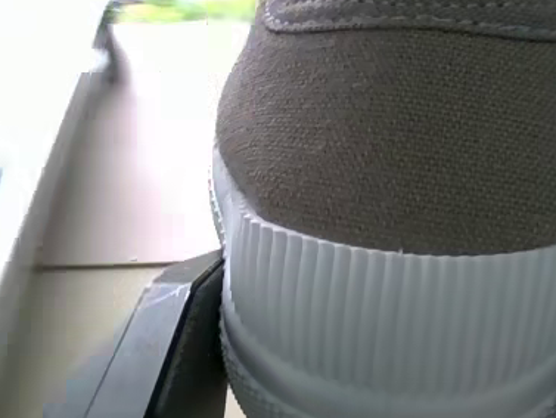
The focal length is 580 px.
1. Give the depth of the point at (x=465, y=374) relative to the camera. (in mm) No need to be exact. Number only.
65
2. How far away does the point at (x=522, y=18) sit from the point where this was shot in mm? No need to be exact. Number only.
67
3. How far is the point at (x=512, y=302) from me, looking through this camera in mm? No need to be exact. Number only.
64
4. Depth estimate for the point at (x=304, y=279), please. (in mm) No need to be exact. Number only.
68
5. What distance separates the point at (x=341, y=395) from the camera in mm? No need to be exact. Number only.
68
